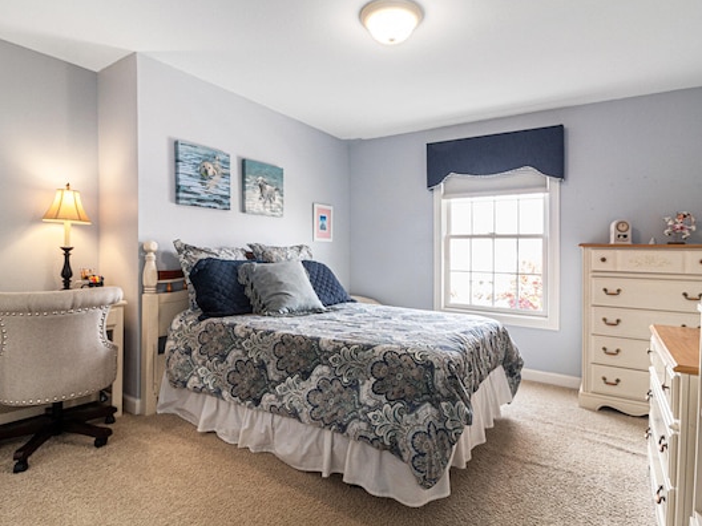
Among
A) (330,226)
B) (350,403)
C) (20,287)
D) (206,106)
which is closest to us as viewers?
(350,403)

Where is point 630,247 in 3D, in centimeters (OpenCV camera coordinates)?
(202, -11, 290)

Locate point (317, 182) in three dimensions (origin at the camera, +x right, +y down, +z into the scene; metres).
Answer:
(-0.37, -0.88, 4.39)

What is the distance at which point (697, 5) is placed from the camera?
2095 millimetres

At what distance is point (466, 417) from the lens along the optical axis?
1.75 meters

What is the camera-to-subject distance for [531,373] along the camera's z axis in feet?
12.3

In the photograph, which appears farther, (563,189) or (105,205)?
(563,189)

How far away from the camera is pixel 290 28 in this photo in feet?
7.73

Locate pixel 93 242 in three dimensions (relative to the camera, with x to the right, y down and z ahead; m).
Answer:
(-1.96, -0.16, 3.07)

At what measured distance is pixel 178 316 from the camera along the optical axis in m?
2.77

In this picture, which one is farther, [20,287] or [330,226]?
[330,226]

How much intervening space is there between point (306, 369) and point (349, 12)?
1.95m

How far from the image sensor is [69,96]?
9.68 feet

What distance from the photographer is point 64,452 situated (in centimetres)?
227

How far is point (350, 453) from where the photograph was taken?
6.32 ft

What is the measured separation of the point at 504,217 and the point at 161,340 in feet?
10.6

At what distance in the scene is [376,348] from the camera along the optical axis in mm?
1947

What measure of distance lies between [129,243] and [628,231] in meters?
3.73

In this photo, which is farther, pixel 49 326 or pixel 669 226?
pixel 669 226

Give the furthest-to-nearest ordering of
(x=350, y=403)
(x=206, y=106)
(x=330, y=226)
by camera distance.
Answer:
1. (x=330, y=226)
2. (x=206, y=106)
3. (x=350, y=403)

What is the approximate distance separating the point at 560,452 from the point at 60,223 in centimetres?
362

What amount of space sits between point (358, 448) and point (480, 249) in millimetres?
2713

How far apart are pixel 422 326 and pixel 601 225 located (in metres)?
2.07
